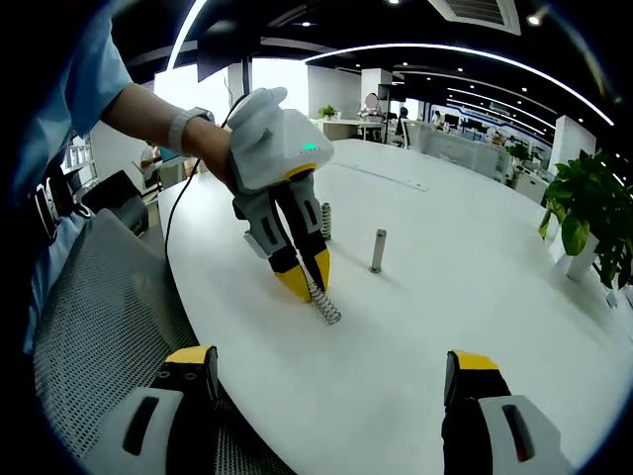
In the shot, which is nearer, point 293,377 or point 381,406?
point 381,406

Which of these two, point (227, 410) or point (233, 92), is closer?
point (227, 410)

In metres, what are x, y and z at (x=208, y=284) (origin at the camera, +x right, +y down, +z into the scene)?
(-0.153, 0.043, 0.243)

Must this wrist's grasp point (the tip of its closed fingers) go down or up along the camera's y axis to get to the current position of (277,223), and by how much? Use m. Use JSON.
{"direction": "up", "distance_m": 0.089}

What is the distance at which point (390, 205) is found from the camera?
1.367 ft

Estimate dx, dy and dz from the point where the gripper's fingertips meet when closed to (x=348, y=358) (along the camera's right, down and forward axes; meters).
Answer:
(0.017, 0.035, 0.047)

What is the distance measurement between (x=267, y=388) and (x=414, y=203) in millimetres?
437

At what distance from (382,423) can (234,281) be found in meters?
0.228

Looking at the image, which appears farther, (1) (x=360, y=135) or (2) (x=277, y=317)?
(1) (x=360, y=135)

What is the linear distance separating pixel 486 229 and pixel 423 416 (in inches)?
15.71

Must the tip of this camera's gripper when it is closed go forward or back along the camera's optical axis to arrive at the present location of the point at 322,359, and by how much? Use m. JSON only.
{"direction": "forward", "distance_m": 0.047}

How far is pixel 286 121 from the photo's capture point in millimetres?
127

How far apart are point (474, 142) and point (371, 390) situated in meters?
1.149

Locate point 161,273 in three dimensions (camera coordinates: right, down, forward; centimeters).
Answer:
(-26.8, 3.6, 26.7)

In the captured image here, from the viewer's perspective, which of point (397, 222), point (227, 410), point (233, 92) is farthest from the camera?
point (233, 92)

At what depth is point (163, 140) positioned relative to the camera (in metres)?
0.149

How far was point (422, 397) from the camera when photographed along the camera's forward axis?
13.6 centimetres

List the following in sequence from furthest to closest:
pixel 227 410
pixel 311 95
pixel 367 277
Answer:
1. pixel 311 95
2. pixel 367 277
3. pixel 227 410

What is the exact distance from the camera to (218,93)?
2796mm

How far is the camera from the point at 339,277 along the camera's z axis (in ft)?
0.837

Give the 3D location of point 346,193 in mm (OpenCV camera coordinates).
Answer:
(49, -133, 464)

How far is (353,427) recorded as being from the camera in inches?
4.78

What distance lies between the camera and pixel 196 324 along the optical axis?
0.637ft

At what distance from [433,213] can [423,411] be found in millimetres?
377

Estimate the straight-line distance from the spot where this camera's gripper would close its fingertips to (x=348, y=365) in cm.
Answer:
6.0

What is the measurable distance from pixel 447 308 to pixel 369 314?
0.097 m

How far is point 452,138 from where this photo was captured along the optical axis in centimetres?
83.6
